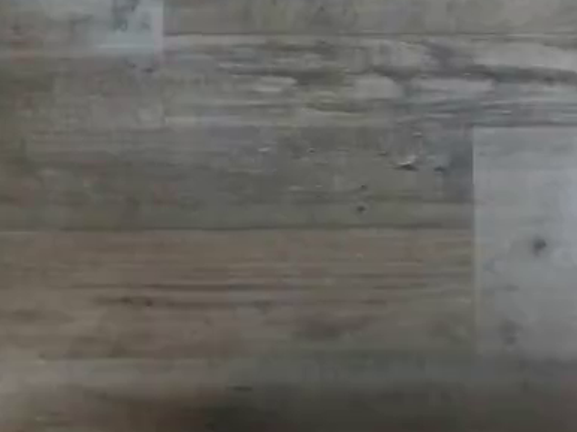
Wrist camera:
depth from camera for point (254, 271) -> Around 0.727 meters.
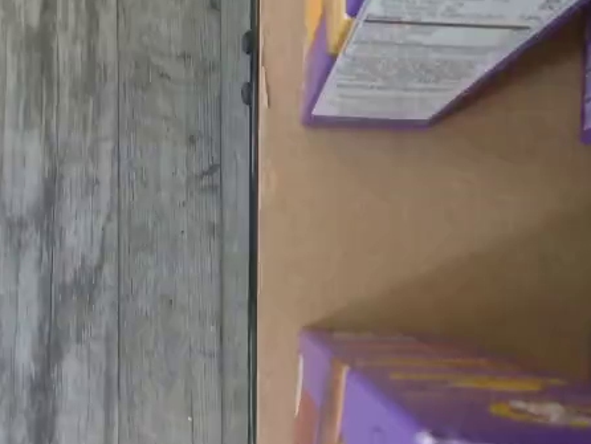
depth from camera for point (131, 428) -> Around 0.361 meters.
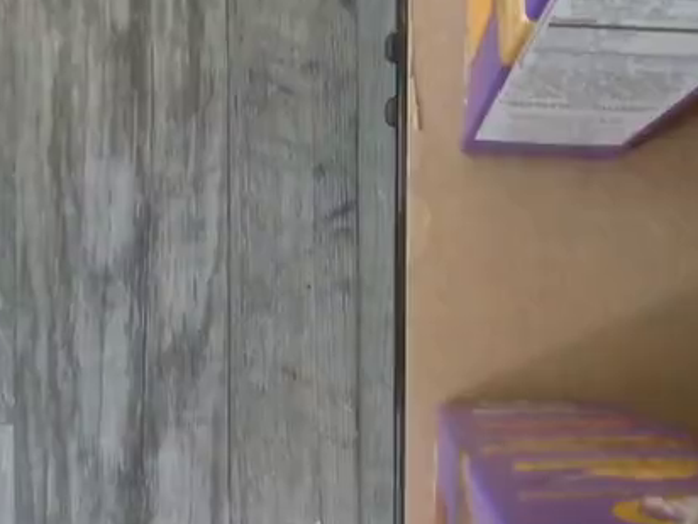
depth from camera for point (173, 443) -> Around 0.373 meters.
